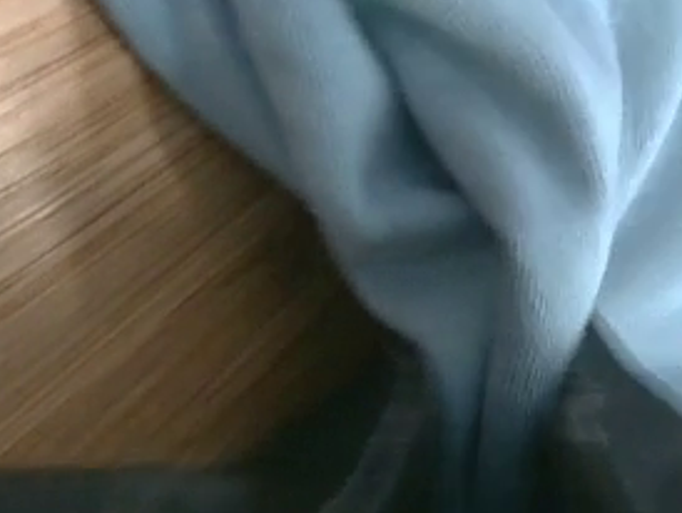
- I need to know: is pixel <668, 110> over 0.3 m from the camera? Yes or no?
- no
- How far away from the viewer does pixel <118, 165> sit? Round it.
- approx. 11 cm
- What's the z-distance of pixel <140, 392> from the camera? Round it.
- approx. 12 cm
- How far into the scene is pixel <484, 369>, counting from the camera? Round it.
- approx. 11 cm
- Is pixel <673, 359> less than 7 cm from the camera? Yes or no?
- no
